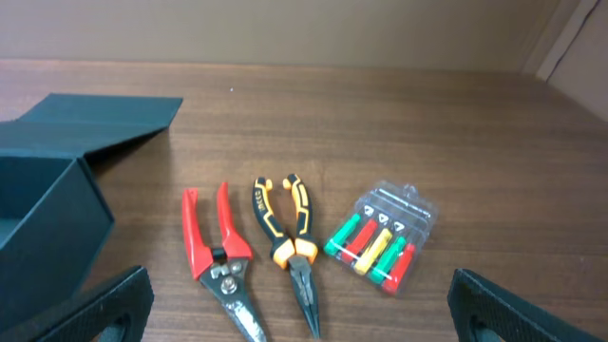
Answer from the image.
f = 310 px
Query: Sharing only one half of the picture, right or left, which half would mostly show the lid? Return JSON.
Result: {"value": "left"}
Query: To drag the lid toward the middle of the image, which side of it do you hold, right or left? Return JSON.
Result: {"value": "right"}
